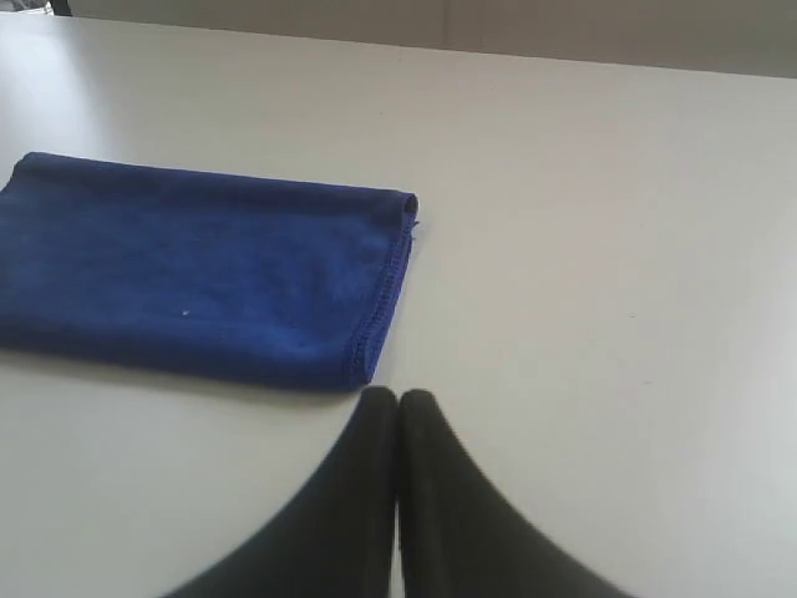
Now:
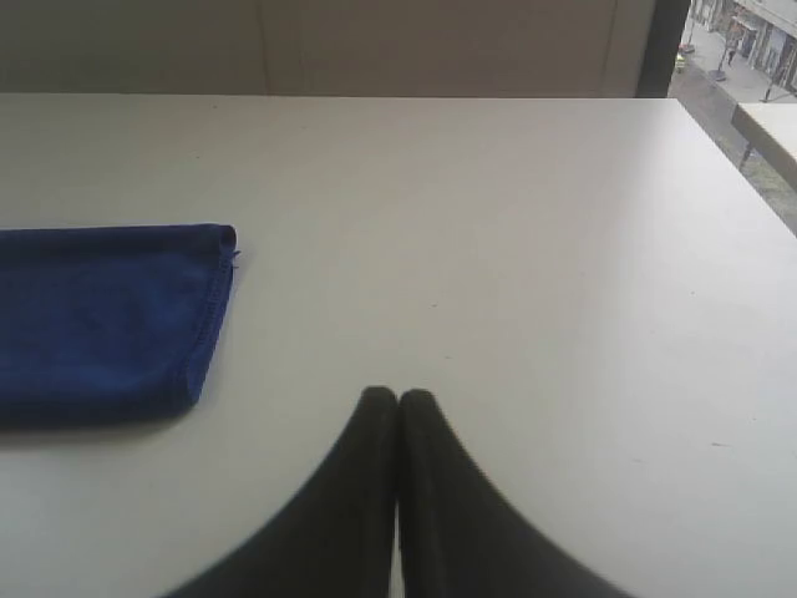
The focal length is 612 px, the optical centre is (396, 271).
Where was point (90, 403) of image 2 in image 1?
[270, 365]
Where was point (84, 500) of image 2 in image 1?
[258, 465]
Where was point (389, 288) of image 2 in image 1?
[579, 286]
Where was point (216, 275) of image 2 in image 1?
[395, 246]
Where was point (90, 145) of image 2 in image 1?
[279, 91]
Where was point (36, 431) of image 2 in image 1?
[218, 384]
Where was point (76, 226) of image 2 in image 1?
[263, 175]
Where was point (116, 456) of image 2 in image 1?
[290, 425]
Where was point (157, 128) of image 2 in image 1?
[342, 79]
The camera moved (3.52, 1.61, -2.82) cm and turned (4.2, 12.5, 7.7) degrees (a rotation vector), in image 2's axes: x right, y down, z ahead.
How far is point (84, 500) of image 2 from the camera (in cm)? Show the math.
In image 1: (258, 465)
Lens distortion: small
Without the rotation = (258, 465) rotated by (-4.2, -12.5, -7.7) degrees = (136, 561)
Shift in y = 561 - 500 = 61 px
Pixels from centre = 561 - 271 = 290 px
Depth = (focal length × move down - pixels from centre × move ahead) / shift = (612 × 1.61 - 290 × (-2.82)) / 61 = (985.32 - (-817.8)) / 61 = 1803.12 / 61 = 29.6 cm
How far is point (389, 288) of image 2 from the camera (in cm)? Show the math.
In image 1: (579, 286)
Lens distortion: small
Without the rotation = (579, 286) rotated by (-4.2, -12.5, -7.7) degrees = (444, 315)
Shift in x = 444 - 389 = 55 px
Pixels from centre = 444 - 396 = 48 px
Depth = (focal length × move right - pixels from centre × move ahead) / shift = (612 × 3.52 - 48 × (-2.82)) / 55 = (2154.24 - (-135.36)) / 55 = 2289.6 / 55 = 41.6 cm
